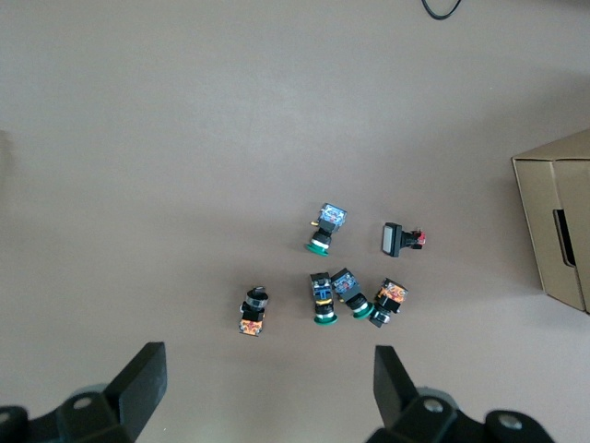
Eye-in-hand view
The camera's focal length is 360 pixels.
(1) Is the spot at (392, 388) at a shallower depth than the spot at (182, 85)? (yes/no)
Solution: Yes
(2) the depth at the spot at (45, 69)?
Solution: 52.0 cm
(3) I'm checking: the spot at (184, 321) further than 30 cm from the camera? (yes/no)
Solution: Yes
(4) Any idea how far the spot at (398, 288) is from the spot at (182, 85)?
Solution: 45.7 cm
